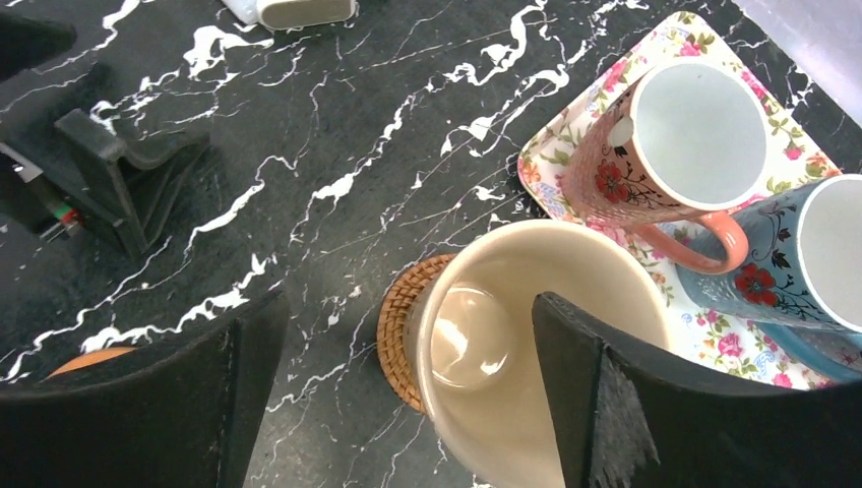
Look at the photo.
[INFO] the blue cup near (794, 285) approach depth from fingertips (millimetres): 42
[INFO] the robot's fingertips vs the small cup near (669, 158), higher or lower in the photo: lower
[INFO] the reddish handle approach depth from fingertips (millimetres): 79
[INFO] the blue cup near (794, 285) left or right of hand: right
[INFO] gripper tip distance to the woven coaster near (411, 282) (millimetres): 131
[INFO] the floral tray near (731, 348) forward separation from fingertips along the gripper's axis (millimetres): 63
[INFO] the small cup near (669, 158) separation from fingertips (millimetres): 205
